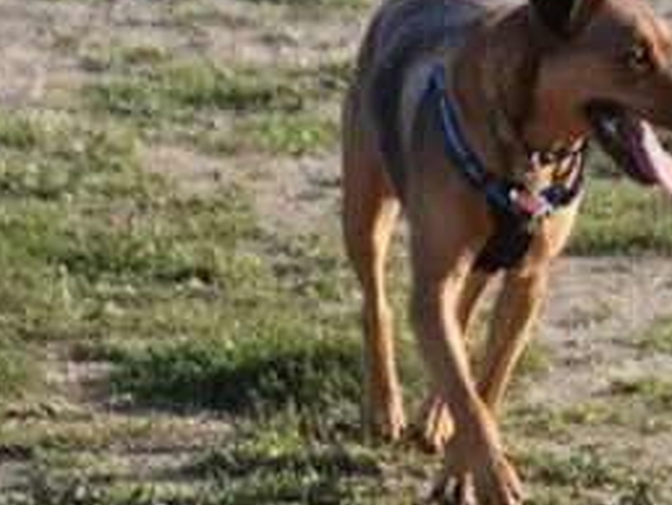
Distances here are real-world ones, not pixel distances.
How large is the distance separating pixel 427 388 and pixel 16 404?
34.5 inches

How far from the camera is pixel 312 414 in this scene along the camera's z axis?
1721 cm

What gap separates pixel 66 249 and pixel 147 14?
5158mm

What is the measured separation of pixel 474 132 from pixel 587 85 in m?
0.27

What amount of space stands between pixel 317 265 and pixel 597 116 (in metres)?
3.65

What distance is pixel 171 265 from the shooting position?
19.4 m

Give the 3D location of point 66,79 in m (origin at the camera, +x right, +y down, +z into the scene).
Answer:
(-0.77, -0.49, 23.18)

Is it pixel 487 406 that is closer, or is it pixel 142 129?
pixel 487 406

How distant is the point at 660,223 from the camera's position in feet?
66.8

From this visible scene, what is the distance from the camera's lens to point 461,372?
16.0 metres

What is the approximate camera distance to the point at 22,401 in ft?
57.2

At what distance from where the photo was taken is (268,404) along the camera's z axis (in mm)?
17291

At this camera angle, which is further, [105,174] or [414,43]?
[105,174]

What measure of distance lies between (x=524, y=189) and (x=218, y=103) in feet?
21.6

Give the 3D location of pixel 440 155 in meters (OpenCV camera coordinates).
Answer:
(0.21, -0.19, 16.22)

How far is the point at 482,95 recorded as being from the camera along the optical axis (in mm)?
16138

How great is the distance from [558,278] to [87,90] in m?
3.49

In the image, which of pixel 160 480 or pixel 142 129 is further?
pixel 142 129

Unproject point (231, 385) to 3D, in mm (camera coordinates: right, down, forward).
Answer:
(-224, 285, 17434)

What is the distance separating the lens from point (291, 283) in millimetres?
19415

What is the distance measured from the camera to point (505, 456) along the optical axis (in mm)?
16232
